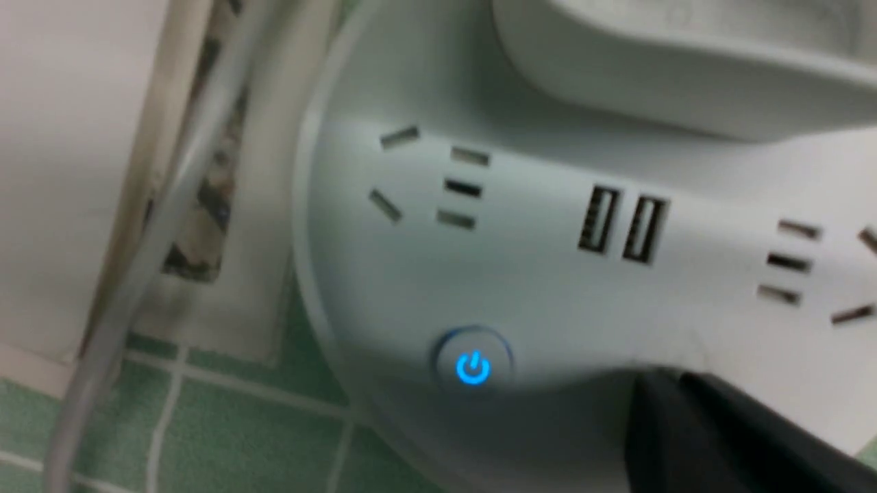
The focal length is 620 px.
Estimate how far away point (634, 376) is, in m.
0.125
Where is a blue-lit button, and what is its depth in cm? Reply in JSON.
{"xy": [473, 361], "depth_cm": 12.5}
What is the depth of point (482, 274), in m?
0.124
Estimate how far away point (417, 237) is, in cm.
12.4
